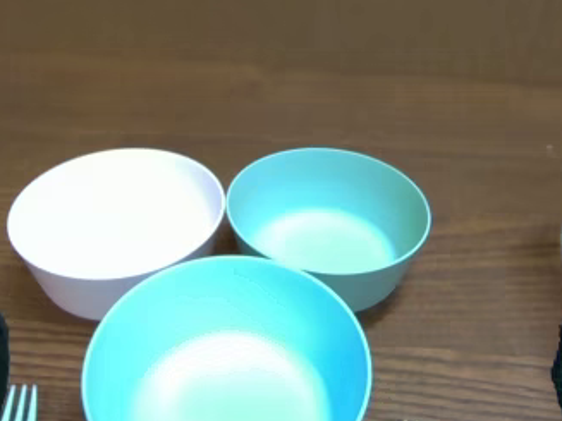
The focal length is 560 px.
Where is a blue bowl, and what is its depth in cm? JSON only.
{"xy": [226, 363], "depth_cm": 27.8}
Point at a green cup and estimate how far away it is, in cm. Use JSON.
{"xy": [329, 212], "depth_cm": 38.6}
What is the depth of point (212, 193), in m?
0.345
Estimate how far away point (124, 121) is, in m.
0.503
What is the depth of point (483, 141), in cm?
49.6
